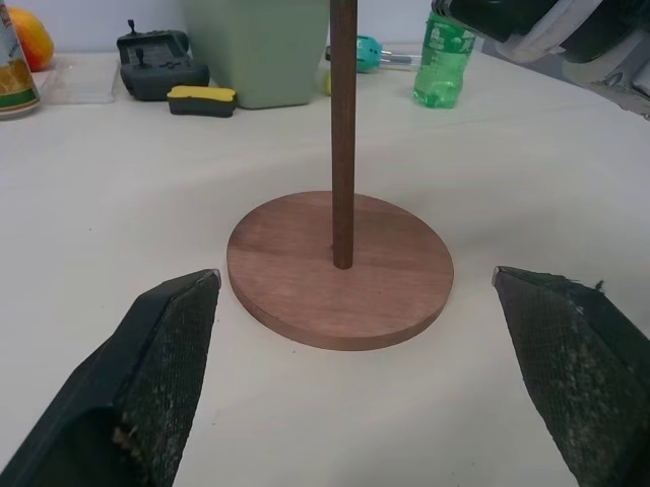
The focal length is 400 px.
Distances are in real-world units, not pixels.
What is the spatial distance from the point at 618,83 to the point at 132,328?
0.632 feet

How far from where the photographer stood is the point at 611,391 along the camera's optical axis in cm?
6.2

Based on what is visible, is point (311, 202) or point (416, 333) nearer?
point (416, 333)

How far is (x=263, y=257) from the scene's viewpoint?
238mm

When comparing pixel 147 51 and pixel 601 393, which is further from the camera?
pixel 147 51

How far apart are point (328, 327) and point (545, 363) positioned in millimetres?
130

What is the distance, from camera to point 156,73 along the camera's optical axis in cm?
44.4

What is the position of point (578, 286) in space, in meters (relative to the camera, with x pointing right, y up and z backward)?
(0.049, -0.008, -0.077)

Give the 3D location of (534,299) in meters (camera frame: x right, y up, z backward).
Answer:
(0.044, -0.011, -0.084)

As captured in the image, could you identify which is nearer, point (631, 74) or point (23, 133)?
point (631, 74)

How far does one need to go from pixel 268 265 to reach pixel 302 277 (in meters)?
0.02

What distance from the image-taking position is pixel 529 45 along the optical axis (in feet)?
0.49

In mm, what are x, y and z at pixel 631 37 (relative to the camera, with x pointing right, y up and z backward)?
(116, 80, -151)

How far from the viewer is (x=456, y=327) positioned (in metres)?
0.22

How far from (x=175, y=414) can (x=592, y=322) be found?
0.245 ft

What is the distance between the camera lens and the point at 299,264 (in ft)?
0.77

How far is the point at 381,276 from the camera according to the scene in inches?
9.14

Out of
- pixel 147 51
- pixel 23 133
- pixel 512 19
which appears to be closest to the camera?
pixel 512 19

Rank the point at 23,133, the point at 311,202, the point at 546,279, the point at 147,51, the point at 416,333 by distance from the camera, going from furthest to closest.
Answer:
the point at 147,51 → the point at 23,133 → the point at 311,202 → the point at 416,333 → the point at 546,279

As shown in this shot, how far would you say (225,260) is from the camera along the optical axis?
9.95 inches

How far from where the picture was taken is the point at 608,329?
66mm

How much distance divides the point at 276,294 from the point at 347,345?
4.6 cm

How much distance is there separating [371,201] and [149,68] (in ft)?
1.06
